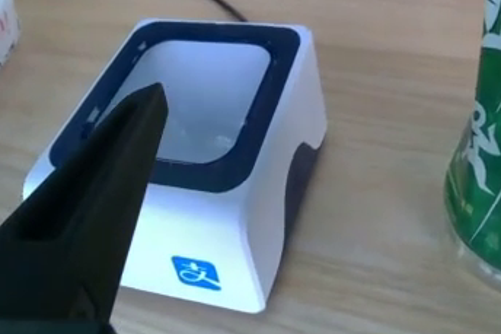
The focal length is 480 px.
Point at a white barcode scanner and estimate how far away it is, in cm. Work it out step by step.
Location: (235, 70)
Opposite edges: (131, 286), (221, 23)
Span in the image = √((221 - 131)² + (286 - 23)²) = 278 px
True span ≈ 12.1 cm
Distance from the camera = focal length × true span / span in the image = 480 × 12.1 / 278 = 20.9 cm
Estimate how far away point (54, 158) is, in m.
0.182
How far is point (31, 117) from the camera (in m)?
0.300
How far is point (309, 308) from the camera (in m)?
0.190
